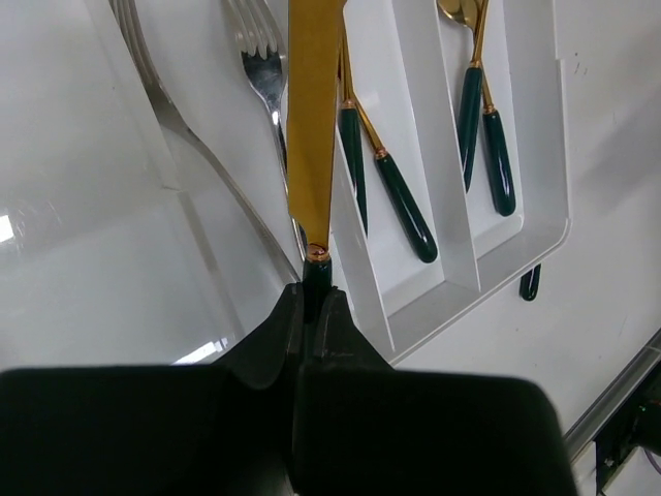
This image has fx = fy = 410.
Please determine whether the spot at column 447, row 63 is closer to the camera than the spot at column 511, row 110. Yes or no?
Answer: Yes
Please determine whether the spot at column 375, row 80 is closer to the camera than the spot at column 88, row 320. Yes or no?
Answer: No
Please determine whether the spot at column 425, row 65 is closer to the camera than the spot at column 329, row 445. Yes or no?
Answer: No
What's the camera's distance to the spot at column 222, row 331 in centimeters? Use a full sentence.
Answer: The image puts the spot at column 222, row 331 at a depth of 21.5 cm.
